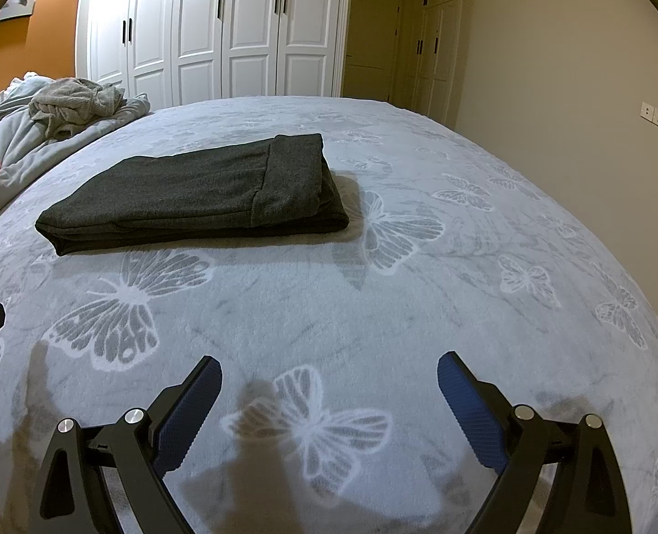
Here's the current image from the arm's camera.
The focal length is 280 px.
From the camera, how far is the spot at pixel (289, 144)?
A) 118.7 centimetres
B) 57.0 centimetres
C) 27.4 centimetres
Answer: C)
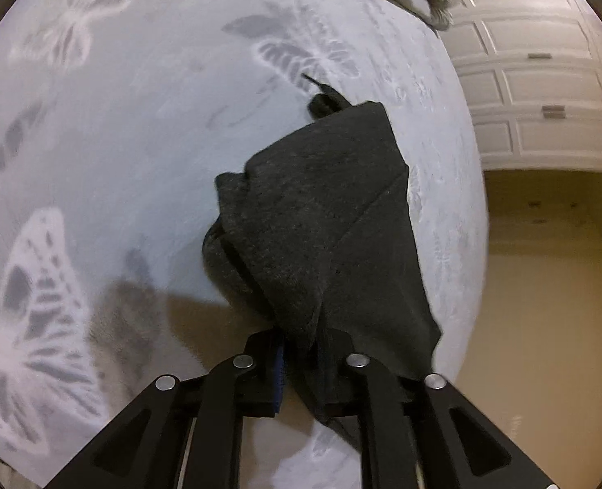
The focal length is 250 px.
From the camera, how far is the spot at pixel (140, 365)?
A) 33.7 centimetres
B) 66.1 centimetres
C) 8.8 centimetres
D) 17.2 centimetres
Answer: C)
